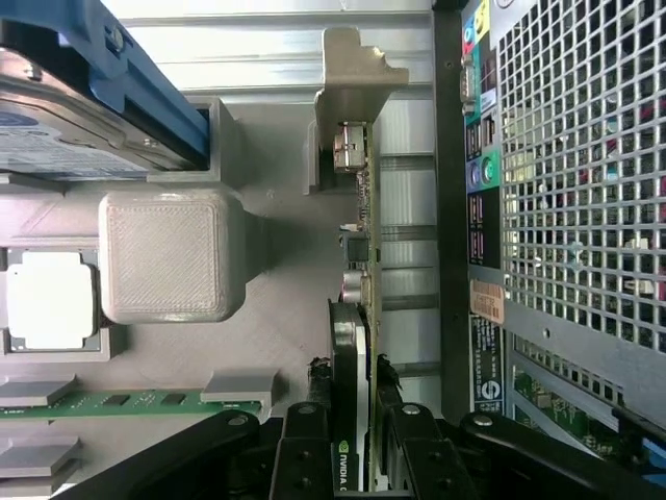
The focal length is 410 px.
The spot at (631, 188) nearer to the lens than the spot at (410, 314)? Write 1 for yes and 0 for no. 1
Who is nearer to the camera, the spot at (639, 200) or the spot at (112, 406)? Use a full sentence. Looking at the spot at (639, 200) and the spot at (112, 406), what sits nearer the lens is the spot at (639, 200).
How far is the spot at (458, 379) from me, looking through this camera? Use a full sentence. From the viewpoint of this photo, the spot at (458, 379) is 22.3 centimetres away.
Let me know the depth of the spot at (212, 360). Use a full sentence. Relative to the camera, the spot at (212, 360) sits at a depth of 22.7 centimetres.
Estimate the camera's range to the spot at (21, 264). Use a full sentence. The spot at (21, 264) has a depth from the camera of 20.8 centimetres.
